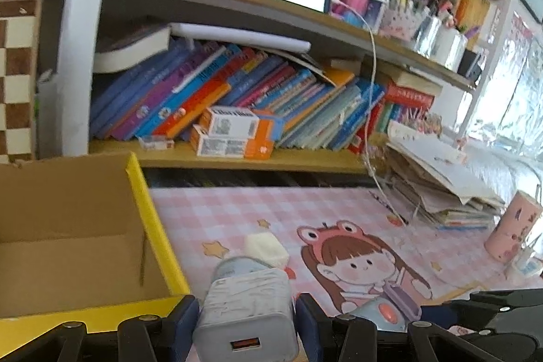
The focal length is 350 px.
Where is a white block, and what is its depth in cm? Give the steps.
Location: (261, 246)
Edges: (244, 238), (289, 256)
Size in pixels = √((289 - 244)² + (256 - 238)²) = 48 px
Real size ≈ 6.3 cm
Depth = focal length × real size / size in pixels = 350 × 6.3 / 48 = 45.9 cm
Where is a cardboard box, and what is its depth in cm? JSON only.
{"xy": [4, 254], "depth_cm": 33.9}
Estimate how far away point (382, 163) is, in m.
0.797
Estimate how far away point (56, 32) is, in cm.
52.0
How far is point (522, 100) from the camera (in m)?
1.435
